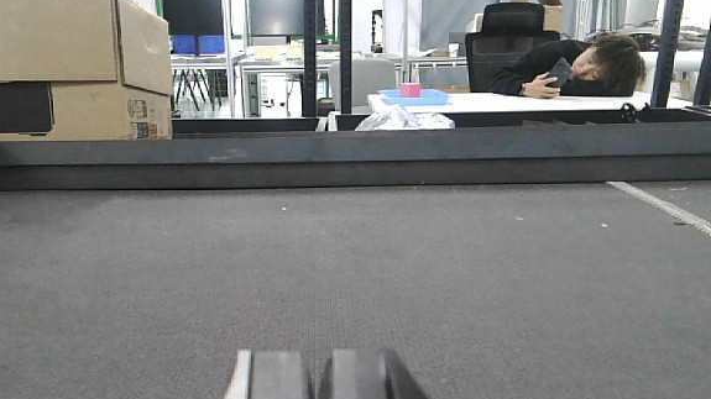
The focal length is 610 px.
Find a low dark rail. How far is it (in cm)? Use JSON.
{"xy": [315, 158], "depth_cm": 89.0}
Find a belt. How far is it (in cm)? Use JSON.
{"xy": [291, 262], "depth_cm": 62.3}
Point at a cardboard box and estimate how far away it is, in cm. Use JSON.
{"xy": [38, 64], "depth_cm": 88.8}
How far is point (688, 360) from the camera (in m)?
0.432
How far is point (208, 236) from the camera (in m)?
0.711
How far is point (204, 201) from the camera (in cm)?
85.5
